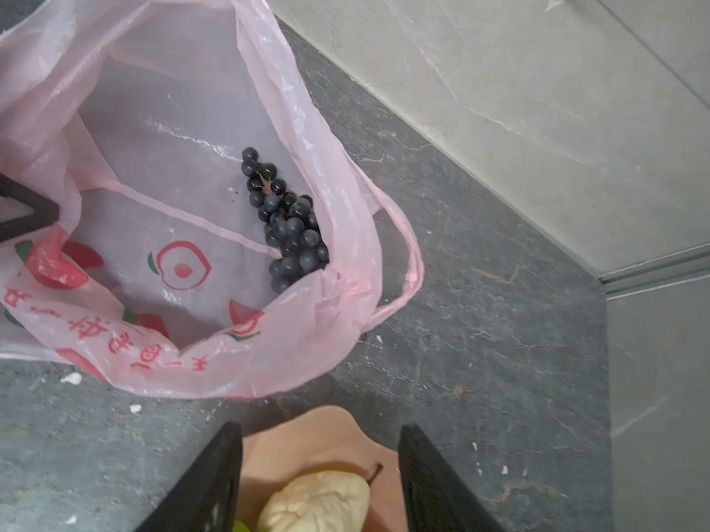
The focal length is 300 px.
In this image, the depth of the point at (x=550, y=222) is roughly 59.5 cm.
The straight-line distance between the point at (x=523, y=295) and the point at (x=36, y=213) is 58.6 cm.
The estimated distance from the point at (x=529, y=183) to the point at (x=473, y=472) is 44.0 cm.
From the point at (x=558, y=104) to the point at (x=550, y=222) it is 21.1 cm.
